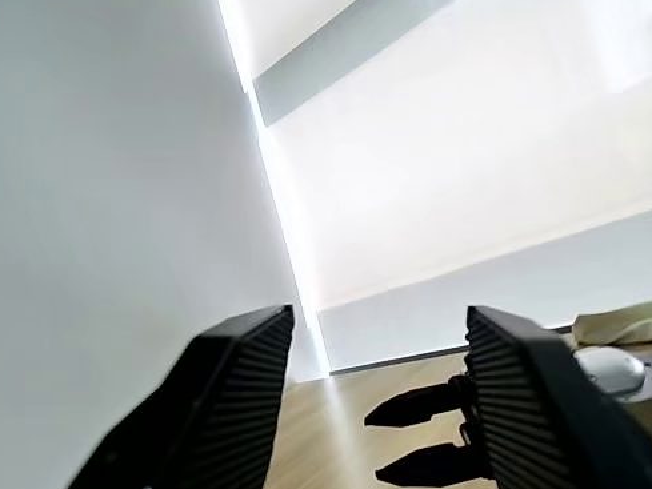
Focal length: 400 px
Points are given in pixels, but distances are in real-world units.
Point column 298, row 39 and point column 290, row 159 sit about 28.3 cm from each other.
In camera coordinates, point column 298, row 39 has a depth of 102.9 cm.
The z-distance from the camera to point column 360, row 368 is 99.2 cm.
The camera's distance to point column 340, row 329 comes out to 107.3 cm.
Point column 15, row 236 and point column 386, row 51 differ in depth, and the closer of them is point column 15, row 236.
